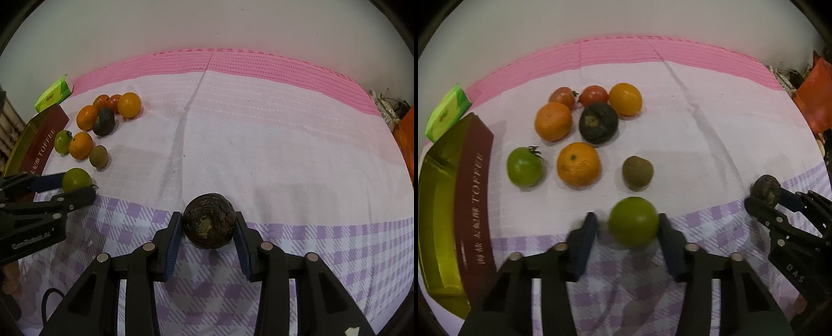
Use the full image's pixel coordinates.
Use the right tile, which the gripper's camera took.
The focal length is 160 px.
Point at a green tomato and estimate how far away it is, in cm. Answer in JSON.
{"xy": [524, 166], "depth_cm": 11.4}
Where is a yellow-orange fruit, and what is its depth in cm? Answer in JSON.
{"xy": [625, 98], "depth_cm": 14.7}
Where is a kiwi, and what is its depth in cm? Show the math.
Position in the image: (637, 169)
Edge pixels: (621, 168), (651, 180)
Size in the image = sqrt((651 - 621)**2 + (180 - 168)**2) = 32 px
Actual size ~ 2.6 cm
Depth = focal length * actual size / size in the image = 160 * 2.6 / 32 = 13.0 cm
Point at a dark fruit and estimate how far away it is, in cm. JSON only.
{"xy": [599, 125], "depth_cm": 13.9}
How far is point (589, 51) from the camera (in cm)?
24.0
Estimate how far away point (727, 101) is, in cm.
19.3
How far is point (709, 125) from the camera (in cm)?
16.9
